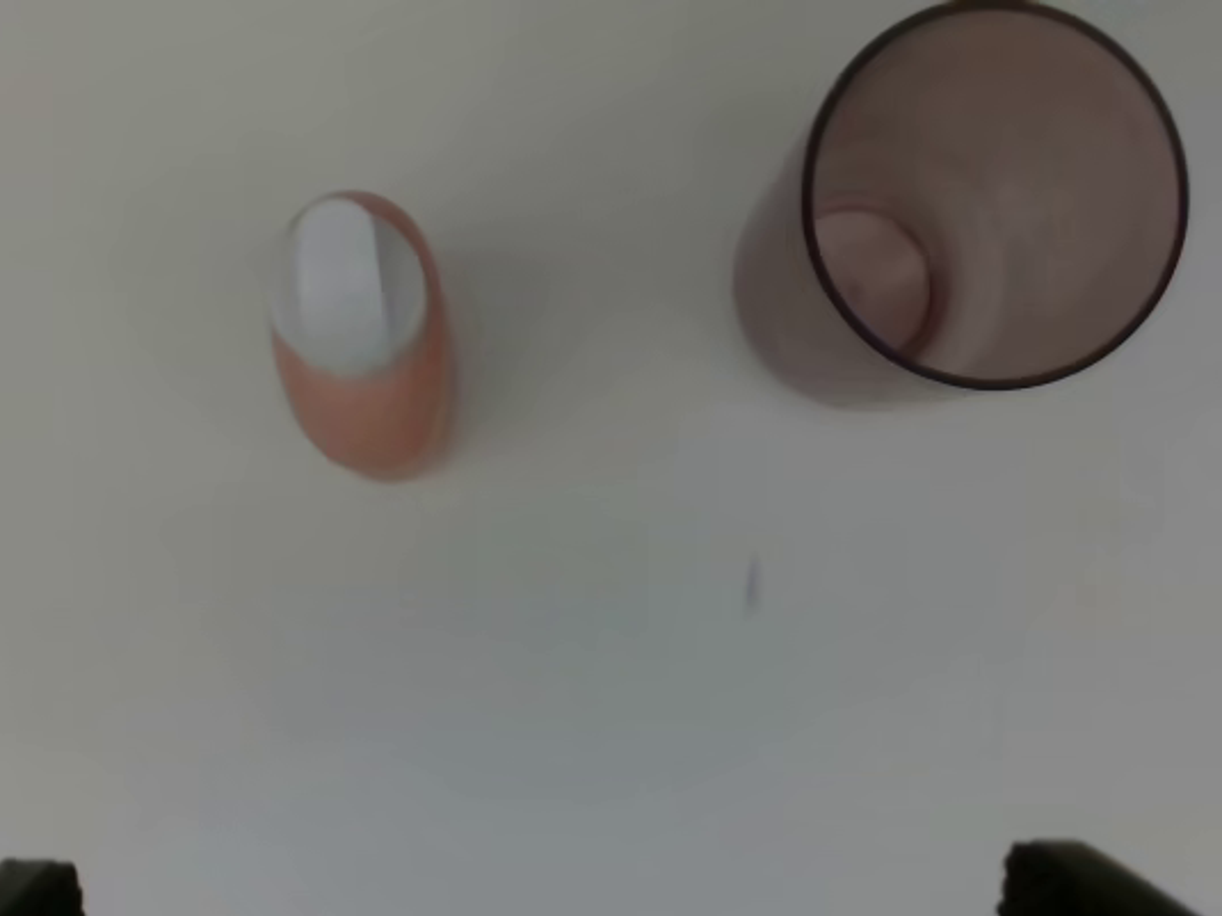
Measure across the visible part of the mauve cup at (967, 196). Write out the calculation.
Real size ≈ 8.1 cm
Endpoints: (755, 215), (1187, 177)
Size in the image = √((1187 - 755)² + (215 - 177)²) = 434 px
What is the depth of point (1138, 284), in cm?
25.5
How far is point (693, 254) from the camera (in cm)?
34.9
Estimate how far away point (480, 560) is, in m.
0.350
